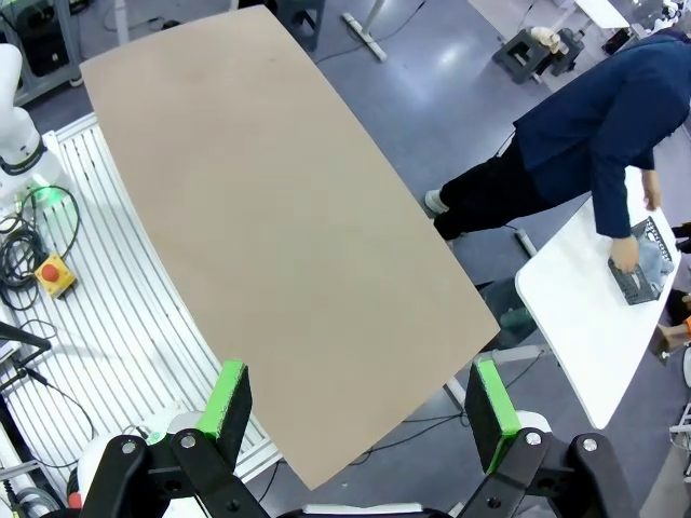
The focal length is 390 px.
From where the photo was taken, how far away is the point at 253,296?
77.0 centimetres

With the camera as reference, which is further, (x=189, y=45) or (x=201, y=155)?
(x=189, y=45)

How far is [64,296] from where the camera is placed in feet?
2.48

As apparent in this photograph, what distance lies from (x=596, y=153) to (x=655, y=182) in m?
0.47

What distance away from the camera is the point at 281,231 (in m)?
0.83

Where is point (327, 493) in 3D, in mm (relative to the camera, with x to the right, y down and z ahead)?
(-85, 974, 1491)

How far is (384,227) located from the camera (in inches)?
35.93

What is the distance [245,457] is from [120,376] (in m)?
0.34

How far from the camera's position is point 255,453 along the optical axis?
0.80 m

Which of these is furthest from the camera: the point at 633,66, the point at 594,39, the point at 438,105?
the point at 594,39

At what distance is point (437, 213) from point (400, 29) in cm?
157.8

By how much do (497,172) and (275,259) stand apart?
954 mm

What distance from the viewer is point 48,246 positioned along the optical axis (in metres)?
0.77

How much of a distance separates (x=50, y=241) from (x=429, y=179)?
1887 millimetres

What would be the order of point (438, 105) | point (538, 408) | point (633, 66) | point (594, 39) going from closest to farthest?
1. point (633, 66)
2. point (538, 408)
3. point (438, 105)
4. point (594, 39)

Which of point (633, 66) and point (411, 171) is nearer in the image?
point (633, 66)

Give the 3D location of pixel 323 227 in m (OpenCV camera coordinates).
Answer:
(-0.053, -0.089, 0.863)

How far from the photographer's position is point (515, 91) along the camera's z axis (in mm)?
2783

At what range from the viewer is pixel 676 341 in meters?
2.50

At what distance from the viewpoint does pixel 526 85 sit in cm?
287.2

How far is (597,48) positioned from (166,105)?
571.6 cm

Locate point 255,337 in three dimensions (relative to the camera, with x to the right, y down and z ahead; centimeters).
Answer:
(-18.1, 13.7, 74.7)

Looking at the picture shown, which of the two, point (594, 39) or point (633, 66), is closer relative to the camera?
point (633, 66)
